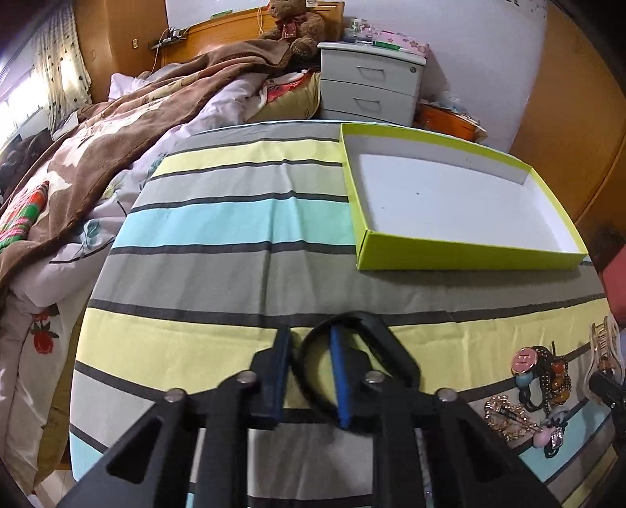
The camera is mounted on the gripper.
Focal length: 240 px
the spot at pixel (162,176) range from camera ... 21.5 cm.
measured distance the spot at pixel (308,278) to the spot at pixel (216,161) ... 17.4 cm.
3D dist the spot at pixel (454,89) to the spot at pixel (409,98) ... 50.9 cm.
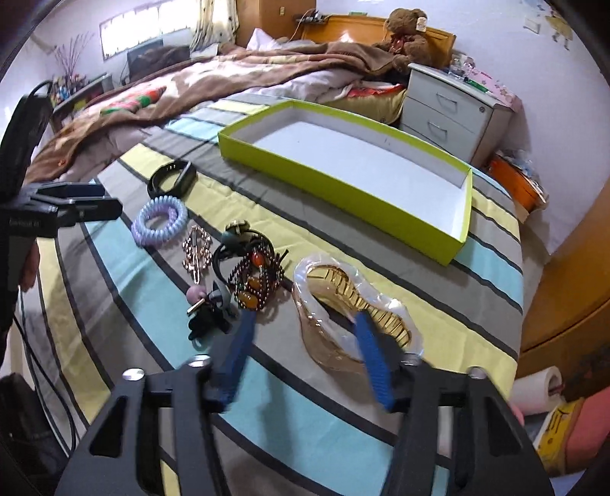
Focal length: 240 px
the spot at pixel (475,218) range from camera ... 21.6 cm.
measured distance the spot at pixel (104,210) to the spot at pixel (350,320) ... 20.1 cm.
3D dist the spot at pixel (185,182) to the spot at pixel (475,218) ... 32.7 cm.
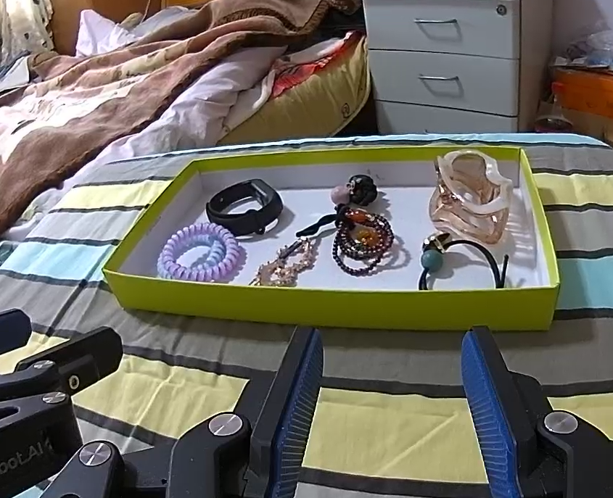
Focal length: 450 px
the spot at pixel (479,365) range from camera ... 9.6 cm.
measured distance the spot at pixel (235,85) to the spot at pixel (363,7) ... 45.3 cm.
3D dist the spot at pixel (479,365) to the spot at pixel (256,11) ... 120.0 cm.
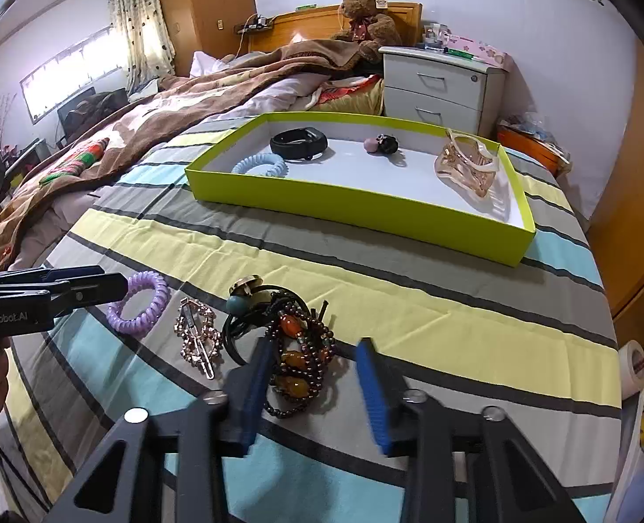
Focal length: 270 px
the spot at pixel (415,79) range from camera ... 76.1 cm.
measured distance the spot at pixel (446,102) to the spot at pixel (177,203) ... 91.1 cm.
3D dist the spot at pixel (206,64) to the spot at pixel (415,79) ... 156.6 cm.
